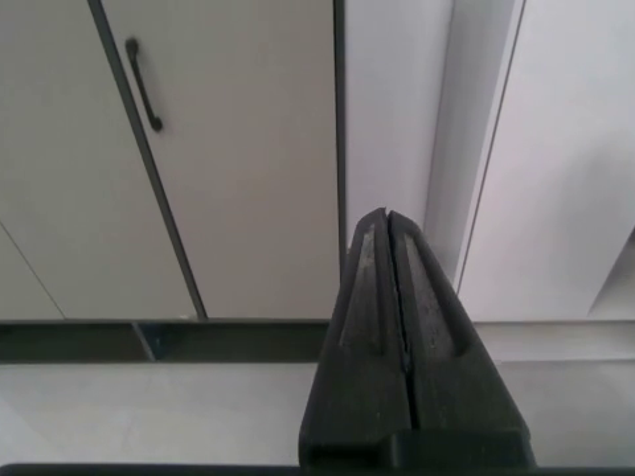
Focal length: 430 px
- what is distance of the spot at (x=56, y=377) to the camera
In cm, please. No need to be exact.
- about 85 centimeters
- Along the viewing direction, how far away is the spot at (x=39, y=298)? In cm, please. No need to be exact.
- about 74 centimeters
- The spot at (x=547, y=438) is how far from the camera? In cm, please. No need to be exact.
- about 71 centimeters
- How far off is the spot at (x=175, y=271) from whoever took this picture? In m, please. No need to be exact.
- about 0.69 meters
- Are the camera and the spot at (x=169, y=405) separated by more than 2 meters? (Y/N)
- N
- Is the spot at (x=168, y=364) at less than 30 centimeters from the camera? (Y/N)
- N
